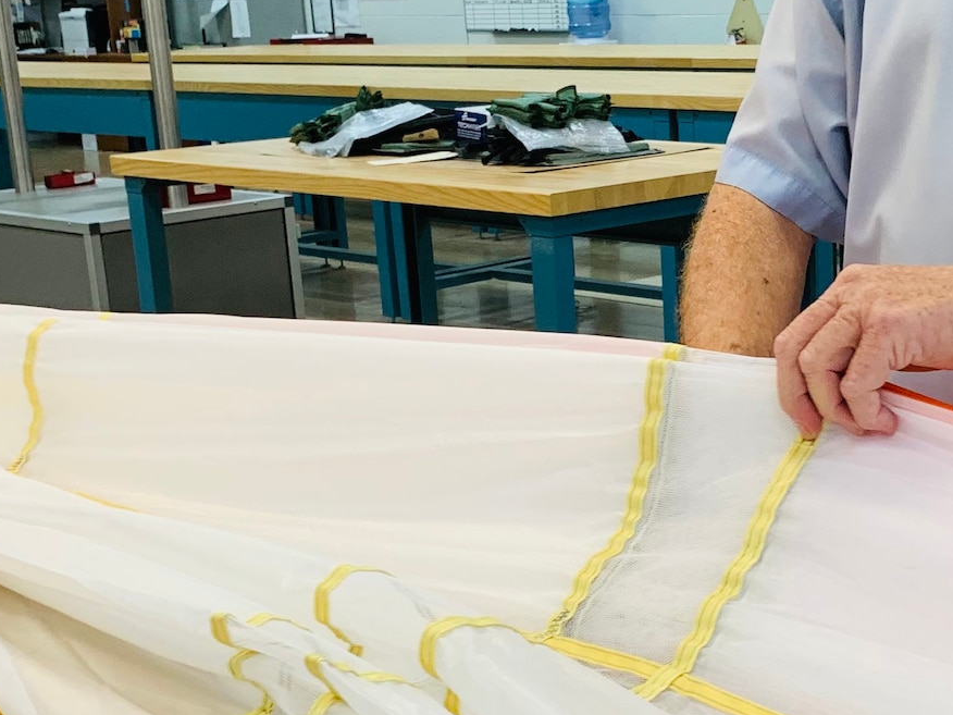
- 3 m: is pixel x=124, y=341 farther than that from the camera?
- No.
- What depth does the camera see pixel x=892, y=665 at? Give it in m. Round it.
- The camera is 1.4 m from pixel x=892, y=665.
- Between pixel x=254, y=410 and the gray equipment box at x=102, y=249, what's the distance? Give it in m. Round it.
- That's roughly 2.2 m.
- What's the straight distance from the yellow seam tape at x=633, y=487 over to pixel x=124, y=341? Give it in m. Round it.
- It comes to 0.4 m.
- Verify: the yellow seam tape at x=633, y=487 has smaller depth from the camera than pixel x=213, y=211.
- Yes.
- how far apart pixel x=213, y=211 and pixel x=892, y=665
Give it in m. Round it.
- Somewhere around 2.6 m.
